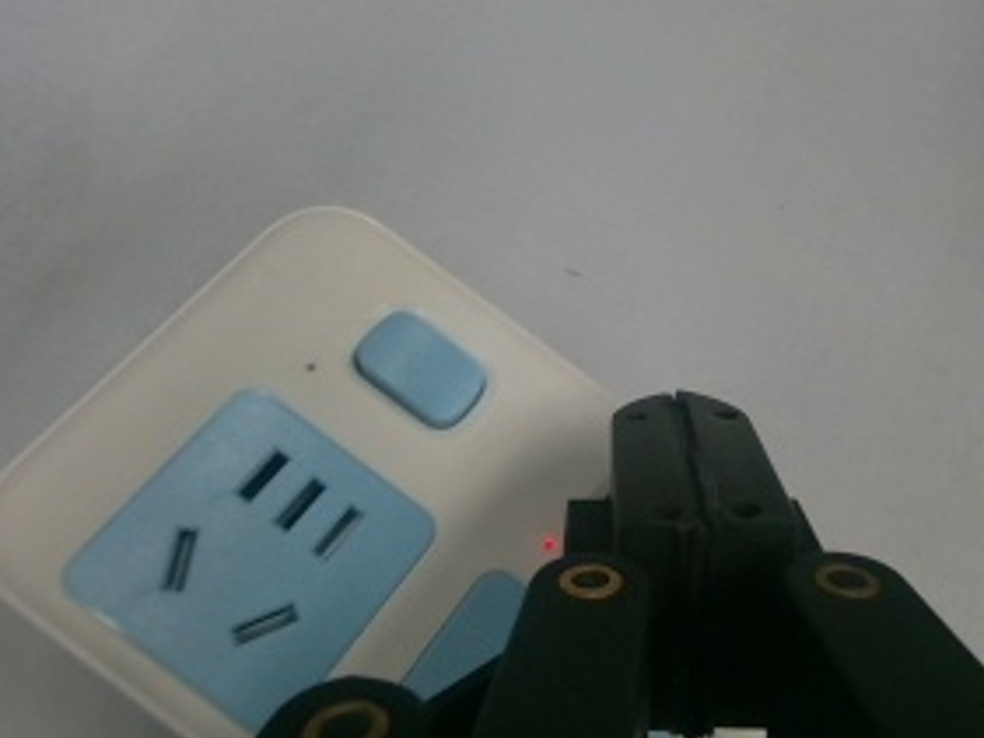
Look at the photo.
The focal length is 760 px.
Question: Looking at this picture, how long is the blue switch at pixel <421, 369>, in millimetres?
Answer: About 19 millimetres

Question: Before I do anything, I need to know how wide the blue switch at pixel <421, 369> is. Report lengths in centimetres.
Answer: About 1.2 centimetres

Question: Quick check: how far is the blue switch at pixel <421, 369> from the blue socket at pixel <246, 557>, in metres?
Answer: About 0.035 metres

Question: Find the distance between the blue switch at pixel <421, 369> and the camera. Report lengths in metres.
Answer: About 0.112 metres

